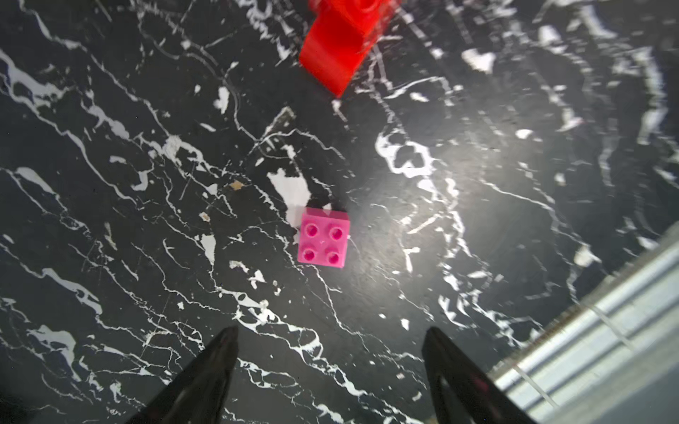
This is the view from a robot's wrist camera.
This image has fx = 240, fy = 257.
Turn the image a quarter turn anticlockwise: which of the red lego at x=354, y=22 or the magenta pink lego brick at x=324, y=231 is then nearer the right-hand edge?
The magenta pink lego brick.
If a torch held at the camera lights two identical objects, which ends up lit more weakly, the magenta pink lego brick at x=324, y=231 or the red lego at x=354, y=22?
The magenta pink lego brick.
